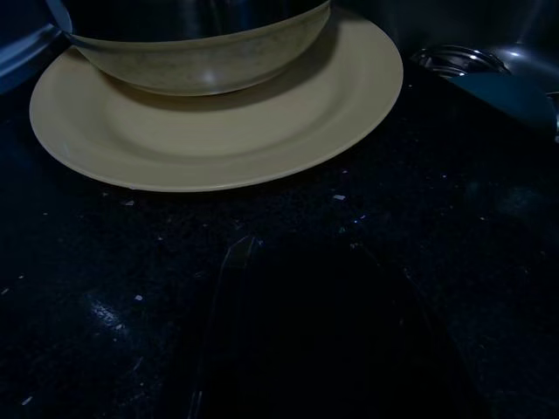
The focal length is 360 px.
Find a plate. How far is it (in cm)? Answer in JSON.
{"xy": [219, 131], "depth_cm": 19.3}
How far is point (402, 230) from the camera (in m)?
0.15
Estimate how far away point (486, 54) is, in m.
0.49
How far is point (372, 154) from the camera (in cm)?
18.0
